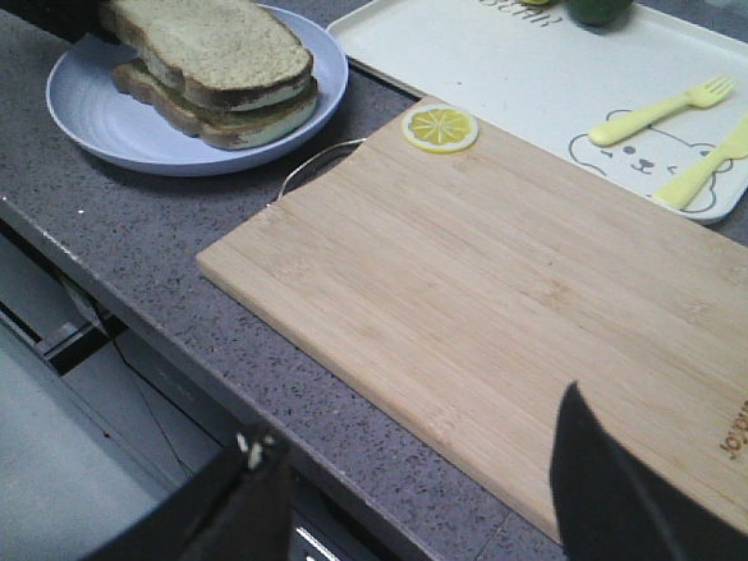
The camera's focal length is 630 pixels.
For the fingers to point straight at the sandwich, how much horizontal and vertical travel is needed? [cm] 13 centimetres left, then 6 centimetres up
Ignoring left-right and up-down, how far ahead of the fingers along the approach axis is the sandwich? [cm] Around 38 centimetres
